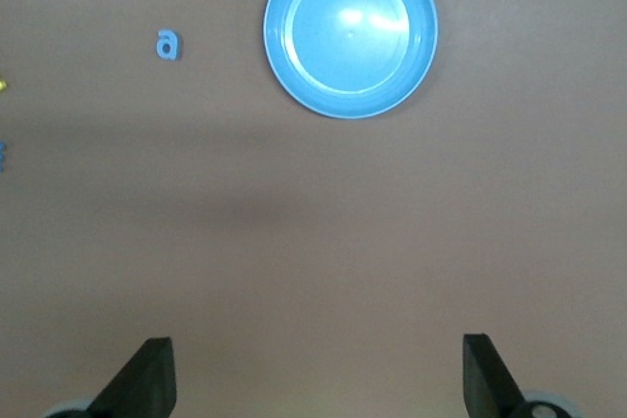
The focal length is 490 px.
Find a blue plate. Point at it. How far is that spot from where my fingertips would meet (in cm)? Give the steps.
Where the fingertips would meet: pixel (320, 342), depth ≈ 16.4 cm
Blue plate: pixel (351, 13), depth ≈ 56.8 cm
Forward = object depth − fingertip depth = 56.8 − 16.4 = 40.4 cm
Right of the fingertips ≈ 1.0 cm
Down from the fingertips ≈ -23.5 cm
Straight-line distance = √(forward² + right² + down²) = √(40.4² + 1.0² + (-23.5)²) = 46.7 cm
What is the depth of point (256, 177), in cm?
61.5
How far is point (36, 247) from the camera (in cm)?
63.2
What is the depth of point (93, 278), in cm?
64.2
